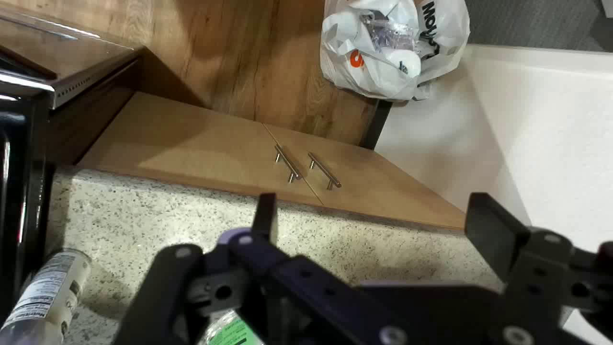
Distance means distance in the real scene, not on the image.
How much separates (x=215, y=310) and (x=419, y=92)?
1.13 metres

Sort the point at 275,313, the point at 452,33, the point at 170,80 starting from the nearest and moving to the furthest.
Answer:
the point at 275,313 → the point at 452,33 → the point at 170,80

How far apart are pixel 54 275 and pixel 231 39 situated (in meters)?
0.84

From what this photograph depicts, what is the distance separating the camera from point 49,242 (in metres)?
0.41

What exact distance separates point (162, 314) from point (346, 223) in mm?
485

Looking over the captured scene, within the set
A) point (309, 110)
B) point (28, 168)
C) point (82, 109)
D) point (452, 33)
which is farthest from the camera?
point (309, 110)

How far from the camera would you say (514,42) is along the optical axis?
140.9cm

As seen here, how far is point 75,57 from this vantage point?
521mm

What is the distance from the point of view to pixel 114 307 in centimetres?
47.2

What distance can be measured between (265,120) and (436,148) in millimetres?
560

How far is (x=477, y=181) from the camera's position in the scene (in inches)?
35.63

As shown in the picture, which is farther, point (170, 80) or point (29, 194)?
point (170, 80)

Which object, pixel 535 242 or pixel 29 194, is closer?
pixel 535 242

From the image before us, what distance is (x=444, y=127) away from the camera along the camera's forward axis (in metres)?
1.05

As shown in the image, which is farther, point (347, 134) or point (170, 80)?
point (347, 134)

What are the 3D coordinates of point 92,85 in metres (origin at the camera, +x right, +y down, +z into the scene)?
(-0.310, -0.126, 0.505)

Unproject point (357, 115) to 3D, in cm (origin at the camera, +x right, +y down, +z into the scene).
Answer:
(18.4, -21.4, 131.1)

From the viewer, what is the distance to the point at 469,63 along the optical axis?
3.332 ft

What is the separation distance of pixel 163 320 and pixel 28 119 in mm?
337

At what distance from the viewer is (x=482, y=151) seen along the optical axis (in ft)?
2.99

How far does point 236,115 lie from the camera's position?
1.15 m

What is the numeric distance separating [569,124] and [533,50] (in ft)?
0.73

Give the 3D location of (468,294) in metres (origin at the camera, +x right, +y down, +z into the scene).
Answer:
(0.042, 0.032, 0.093)
